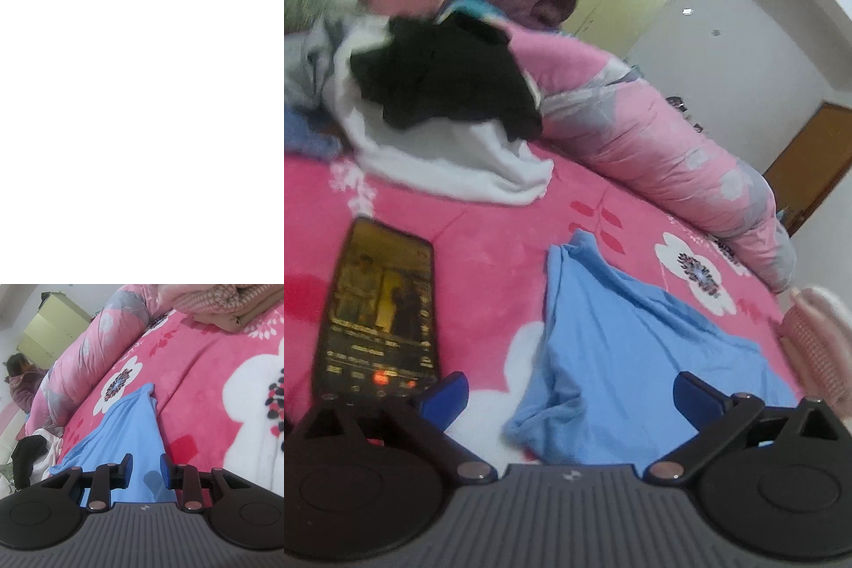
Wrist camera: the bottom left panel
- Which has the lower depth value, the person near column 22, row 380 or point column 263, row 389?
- point column 263, row 389
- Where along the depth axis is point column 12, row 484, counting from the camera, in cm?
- 62.6 cm
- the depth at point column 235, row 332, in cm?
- 23.6 cm
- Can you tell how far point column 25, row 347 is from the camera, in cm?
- 186.1 cm
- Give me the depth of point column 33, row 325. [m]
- 1.664 m
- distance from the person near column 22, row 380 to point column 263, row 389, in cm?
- 132.5 cm
